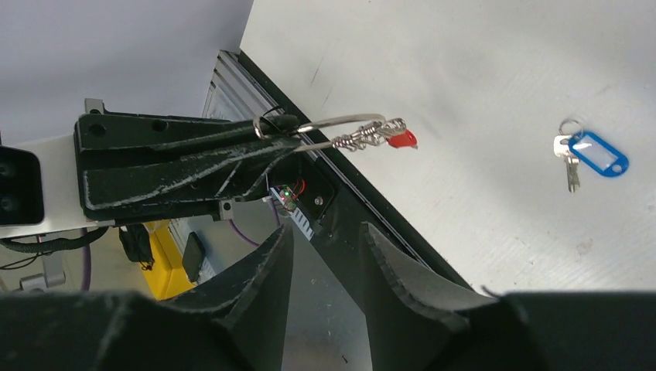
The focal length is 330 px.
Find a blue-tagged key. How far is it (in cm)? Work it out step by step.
Location: (591, 148)
Edge pixels: (590, 165), (606, 143)
Size in pixels = √((606 - 590)² + (165 - 143)²) = 27 px
Real size ≈ 2.2 cm
Depth = focal length · real size / size in pixels = 330 · 2.2 / 27 = 26.9 cm
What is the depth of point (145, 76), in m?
0.613
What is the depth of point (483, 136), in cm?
35.1
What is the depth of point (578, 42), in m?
0.288
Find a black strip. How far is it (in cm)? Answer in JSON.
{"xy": [406, 231], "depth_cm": 43.4}
